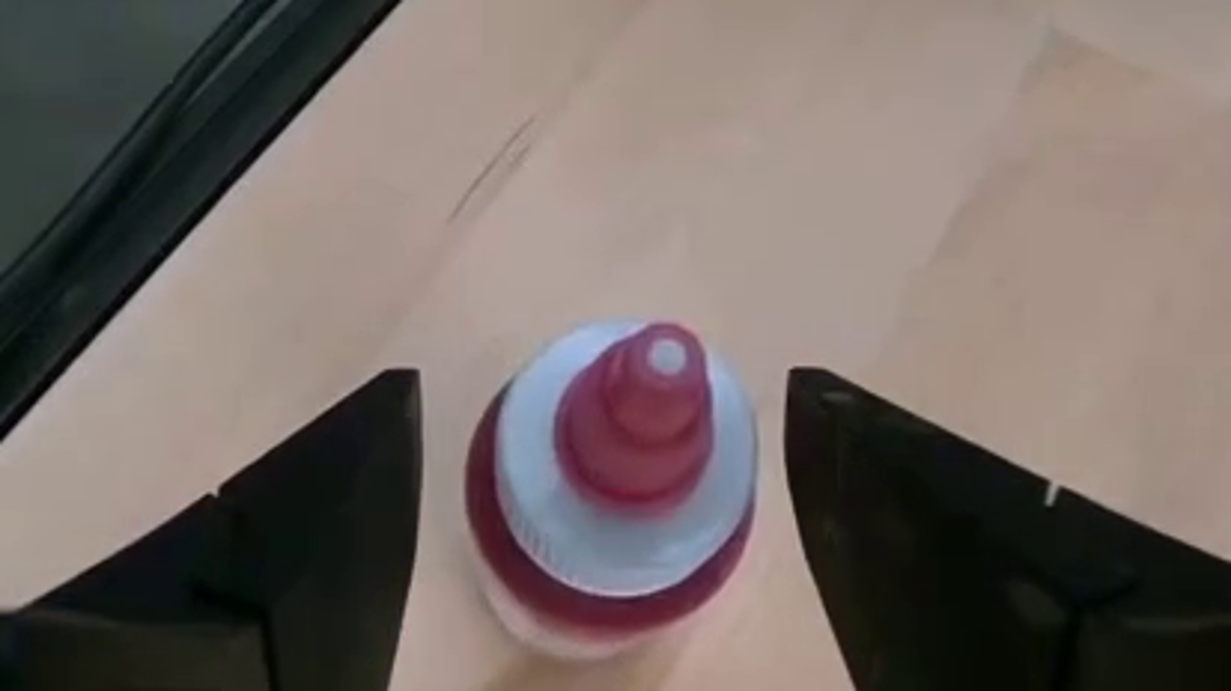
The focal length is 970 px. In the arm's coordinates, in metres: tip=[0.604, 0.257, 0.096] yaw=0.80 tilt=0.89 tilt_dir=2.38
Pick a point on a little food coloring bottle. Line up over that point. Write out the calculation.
Little food coloring bottle: pixel (603, 492)
Spot straight below the gripper: (615, 403)
Error right in the picture ≈ -0.003 m
Error up in the picture ≈ -0.014 m
Picture right, in the arm's axes = (cos(yaw), sin(yaw)) = (cos(0.80), sin(0.80)) = (0.697, 0.717)
Picture up, in the arm's axes = (-sin(yaw), cos(yaw)) = (-0.717, 0.697)
Move = error right × picture right + error up × picture up = -0.003 × (0.697, 0.717) + (-0.014) × (-0.717, 0.697) = (0.008, -0.012) m
Target = tip + move = (0.604, 0.257) + (0.008, -0.012) = (0.612, 0.245) m
Length of the move = √(0.008² + (-0.012)²) = 0.014 m
Already lined up (within 0.02 m)? 0.014 < 0.02, so yes
